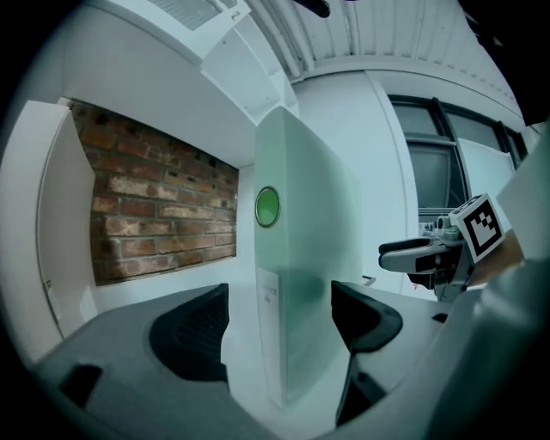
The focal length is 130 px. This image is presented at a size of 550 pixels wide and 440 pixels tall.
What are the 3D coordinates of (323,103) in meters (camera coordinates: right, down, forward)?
(0.403, -1.077, 0.918)

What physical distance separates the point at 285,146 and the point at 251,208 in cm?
48.4

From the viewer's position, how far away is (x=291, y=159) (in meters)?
0.075

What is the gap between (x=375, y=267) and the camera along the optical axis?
2.588 feet

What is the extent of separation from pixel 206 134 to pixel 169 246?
1.261 feet

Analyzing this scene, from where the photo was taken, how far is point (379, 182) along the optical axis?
774 millimetres

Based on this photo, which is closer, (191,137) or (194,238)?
(191,137)

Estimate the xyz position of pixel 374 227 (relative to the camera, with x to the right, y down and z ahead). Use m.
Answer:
(0.662, 0.046, 0.793)

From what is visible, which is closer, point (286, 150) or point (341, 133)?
point (286, 150)

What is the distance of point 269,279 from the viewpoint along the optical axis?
0.073 meters

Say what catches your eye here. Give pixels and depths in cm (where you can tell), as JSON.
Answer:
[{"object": "round green sticker", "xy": [267, 207], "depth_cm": 7.8}, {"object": "window", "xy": [438, 185]}, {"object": "slatted ceiling", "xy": [387, 39]}]

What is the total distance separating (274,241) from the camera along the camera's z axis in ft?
0.239

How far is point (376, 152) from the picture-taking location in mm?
772

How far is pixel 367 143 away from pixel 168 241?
1.314 m

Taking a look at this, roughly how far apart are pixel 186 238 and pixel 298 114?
101.5cm

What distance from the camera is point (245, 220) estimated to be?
0.551m

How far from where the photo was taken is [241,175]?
57.4 cm

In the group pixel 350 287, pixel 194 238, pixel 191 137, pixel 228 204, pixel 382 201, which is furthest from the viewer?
pixel 382 201
